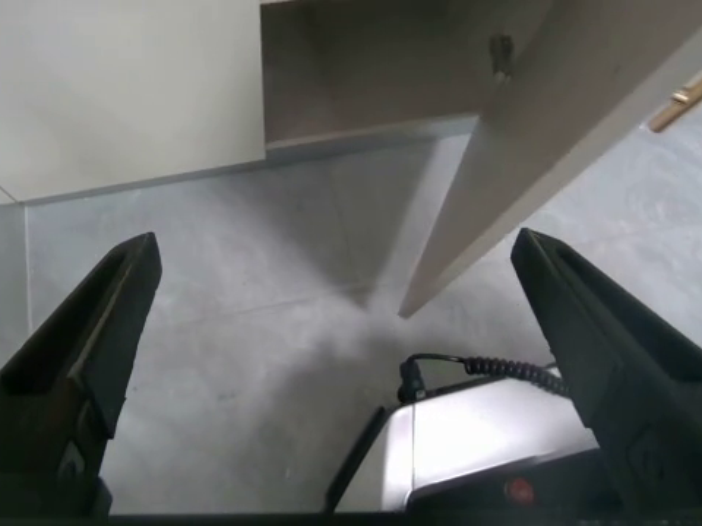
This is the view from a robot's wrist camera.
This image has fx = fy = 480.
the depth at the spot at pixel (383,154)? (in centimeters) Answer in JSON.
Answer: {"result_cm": 95.4}
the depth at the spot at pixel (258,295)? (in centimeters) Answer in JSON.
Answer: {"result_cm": 81.9}
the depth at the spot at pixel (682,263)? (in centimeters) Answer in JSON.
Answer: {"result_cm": 100.2}
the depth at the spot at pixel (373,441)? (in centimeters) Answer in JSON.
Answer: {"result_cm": 54.3}
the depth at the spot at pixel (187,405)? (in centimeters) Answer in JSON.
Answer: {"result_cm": 74.0}
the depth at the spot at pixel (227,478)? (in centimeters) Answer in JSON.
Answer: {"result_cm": 71.3}
